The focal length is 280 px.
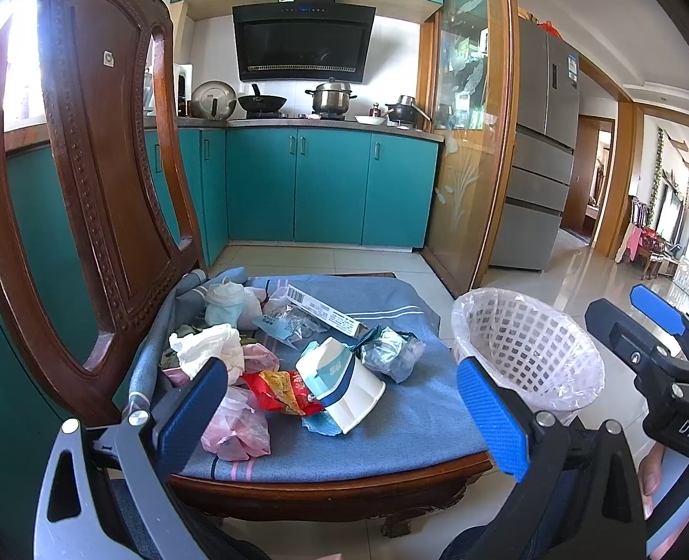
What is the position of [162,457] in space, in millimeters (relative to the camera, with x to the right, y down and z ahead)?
(-48, 47, 52)

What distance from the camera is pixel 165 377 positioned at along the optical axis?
0.245m

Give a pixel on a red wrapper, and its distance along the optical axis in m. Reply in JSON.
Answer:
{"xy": [279, 391], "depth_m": 0.246}

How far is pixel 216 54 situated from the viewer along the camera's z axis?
1.482 meters

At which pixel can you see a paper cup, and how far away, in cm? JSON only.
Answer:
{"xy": [348, 389], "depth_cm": 26.4}

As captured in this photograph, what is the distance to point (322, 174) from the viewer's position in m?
1.554

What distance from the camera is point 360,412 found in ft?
0.819

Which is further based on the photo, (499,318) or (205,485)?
(499,318)

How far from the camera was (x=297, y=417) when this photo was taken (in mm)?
271

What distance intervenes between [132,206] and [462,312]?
478 mm

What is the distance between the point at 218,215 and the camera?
1.454m

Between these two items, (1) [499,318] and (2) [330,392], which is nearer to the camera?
(2) [330,392]

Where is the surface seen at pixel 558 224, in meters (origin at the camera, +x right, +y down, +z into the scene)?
(1.593, -0.416, 1.619)

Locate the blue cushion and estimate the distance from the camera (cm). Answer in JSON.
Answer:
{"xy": [399, 435], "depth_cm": 25.4}

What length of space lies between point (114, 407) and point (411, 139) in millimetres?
1735

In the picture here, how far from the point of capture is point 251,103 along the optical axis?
143.4 cm

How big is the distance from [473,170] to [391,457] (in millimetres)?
1338

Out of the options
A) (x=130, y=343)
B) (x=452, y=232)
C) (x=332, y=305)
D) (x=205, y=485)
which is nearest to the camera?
(x=205, y=485)

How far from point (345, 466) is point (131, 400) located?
8.27 inches

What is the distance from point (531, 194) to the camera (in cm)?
151.3
